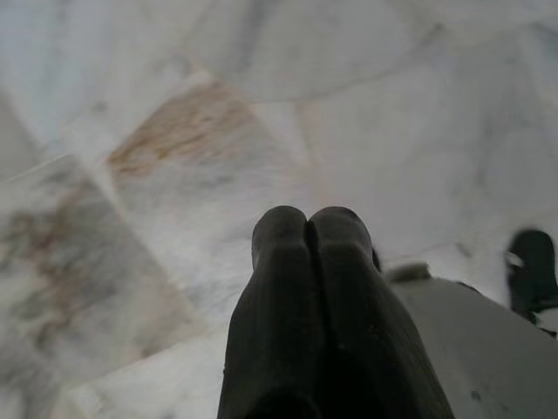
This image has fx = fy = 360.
depth of the point at (457, 249)
Tell me briefly.
Answer: Around 593 millimetres.
Measure the straight-line distance from the point at (233, 153) to the point at (389, 186). Tell me briefly.
Answer: Close to 280 millimetres.
In three-dimensional space, how far apart are the point at (18, 382) and the point at (102, 178)? Tell me briefly.
Answer: Looks like 452 millimetres.
What distance separates the point at (4, 301) from the camera? Tell me briefly.
Answer: Roughly 690 millimetres.
Check: the point at (111, 396) nearer than 2000 millimetres to camera? True or false?
Answer: True.
